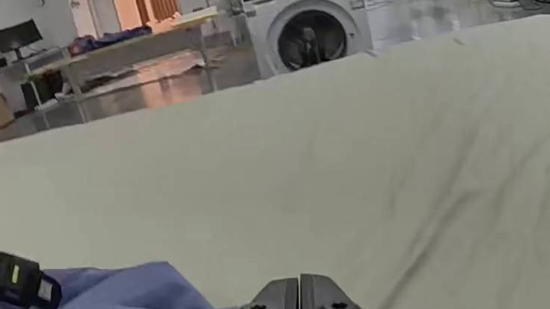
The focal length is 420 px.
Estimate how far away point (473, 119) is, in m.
0.584
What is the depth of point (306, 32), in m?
2.170
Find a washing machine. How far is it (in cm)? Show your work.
Location: (307, 19)
Edge pixels: (248, 31), (363, 1)
Apparent size = √((363 − 248)² + (31 − 1)²) = 119 px
Physical size ≈ 59.0 cm
Depth = focal length × physical size / apparent size = 420 × 59.0 / 119 = 208.2 cm
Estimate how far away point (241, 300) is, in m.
0.348
